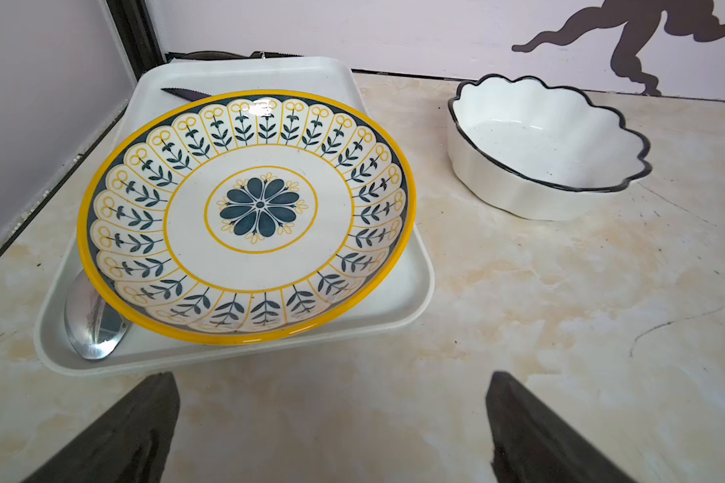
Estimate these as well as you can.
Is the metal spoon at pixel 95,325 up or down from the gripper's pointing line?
Down
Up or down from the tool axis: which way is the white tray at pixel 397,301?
Down
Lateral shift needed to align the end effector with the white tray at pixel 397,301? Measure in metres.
Right 0.043 metres
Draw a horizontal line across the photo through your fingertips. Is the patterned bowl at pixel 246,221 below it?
No
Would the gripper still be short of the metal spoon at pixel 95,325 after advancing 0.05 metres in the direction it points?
Yes
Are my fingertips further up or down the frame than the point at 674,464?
Up
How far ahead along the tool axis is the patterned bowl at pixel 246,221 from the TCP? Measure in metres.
0.134 metres
